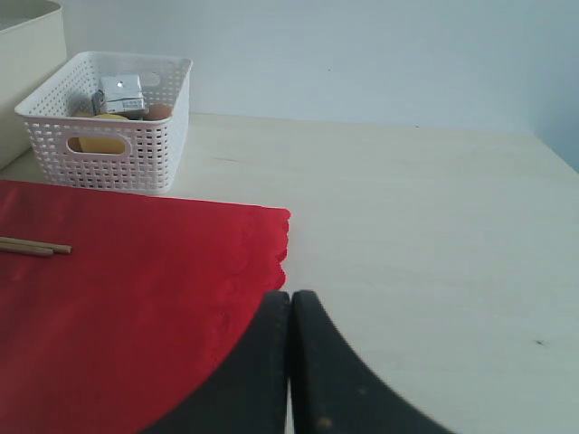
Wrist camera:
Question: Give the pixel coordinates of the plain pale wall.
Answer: <362, 54>

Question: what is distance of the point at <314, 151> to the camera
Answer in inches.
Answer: Around 23.8 inches

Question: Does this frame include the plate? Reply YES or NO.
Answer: NO

